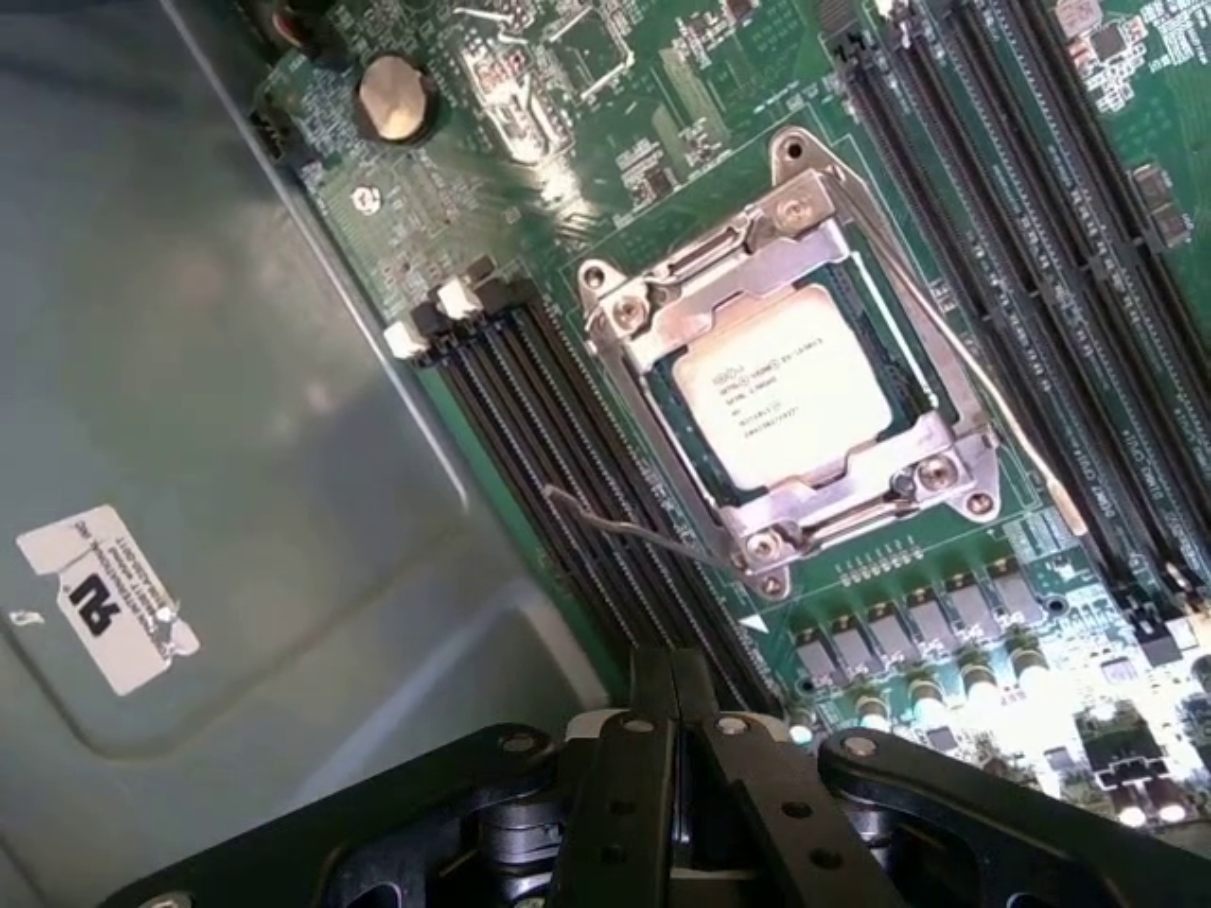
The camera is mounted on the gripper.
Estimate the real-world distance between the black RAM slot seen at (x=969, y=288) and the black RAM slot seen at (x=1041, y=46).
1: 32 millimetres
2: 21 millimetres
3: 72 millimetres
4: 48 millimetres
4
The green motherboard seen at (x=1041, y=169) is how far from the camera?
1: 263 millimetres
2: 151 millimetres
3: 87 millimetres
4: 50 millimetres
2
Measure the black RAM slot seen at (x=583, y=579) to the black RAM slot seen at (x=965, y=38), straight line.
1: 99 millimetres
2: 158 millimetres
2
